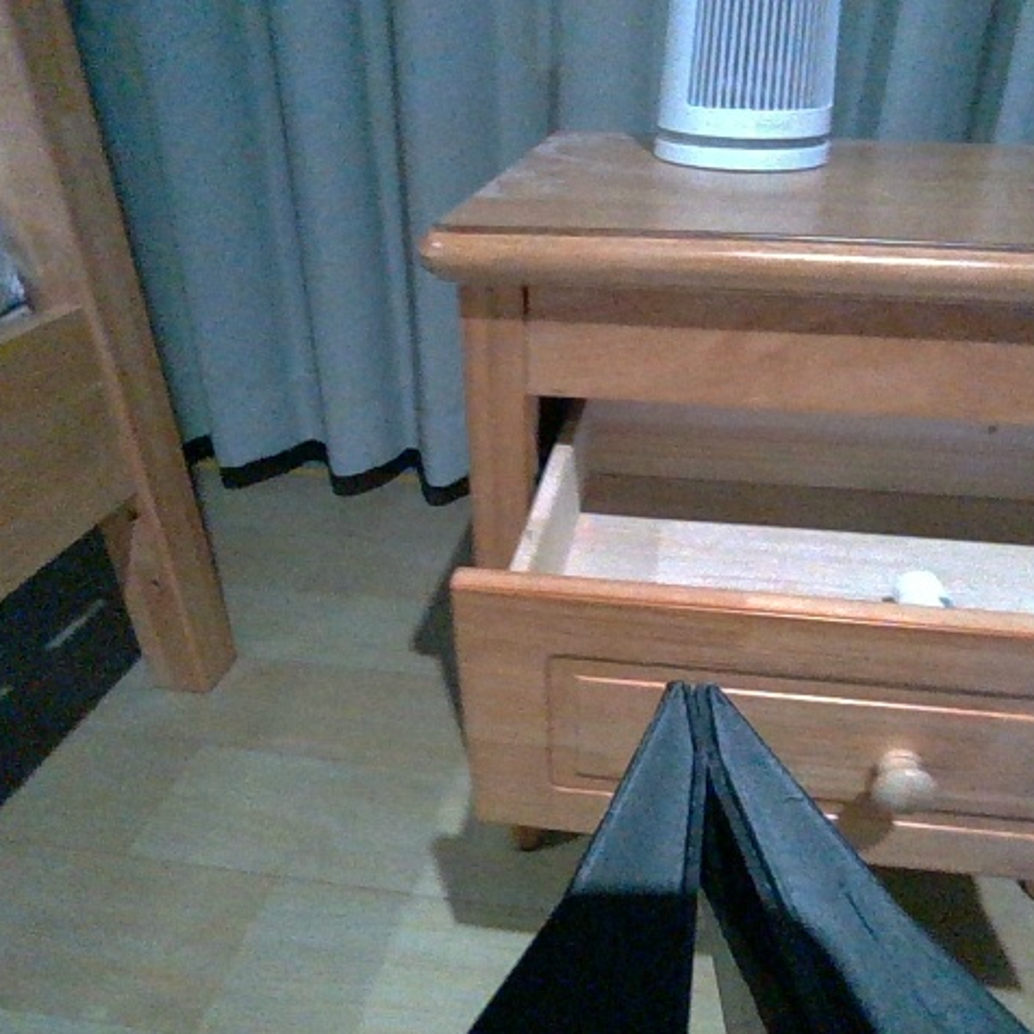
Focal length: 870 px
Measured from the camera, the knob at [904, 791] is 35.8 centimeters away.
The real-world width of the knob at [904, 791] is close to 2.5 centimeters.
